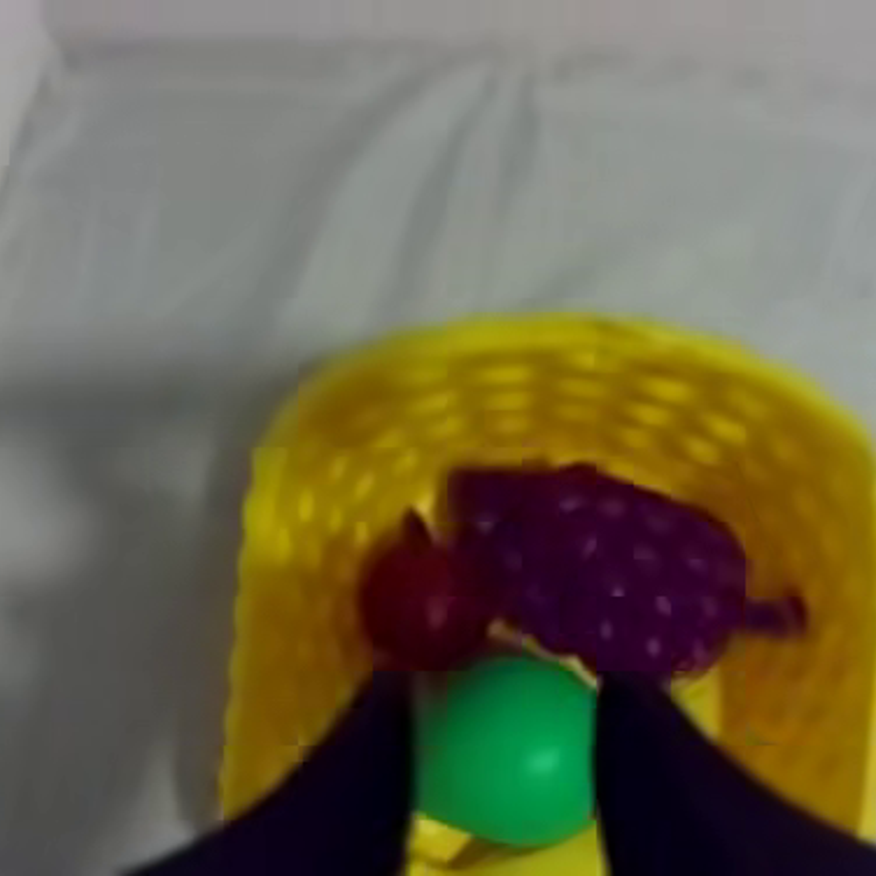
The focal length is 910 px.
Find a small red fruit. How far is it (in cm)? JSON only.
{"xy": [420, 604], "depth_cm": 32.6}
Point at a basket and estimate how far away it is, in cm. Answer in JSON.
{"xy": [800, 502], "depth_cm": 30.1}
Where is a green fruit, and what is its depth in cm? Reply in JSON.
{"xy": [506, 753], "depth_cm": 27.9}
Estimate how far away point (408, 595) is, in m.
0.328
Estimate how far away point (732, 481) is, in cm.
33.2
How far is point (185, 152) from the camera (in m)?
0.417
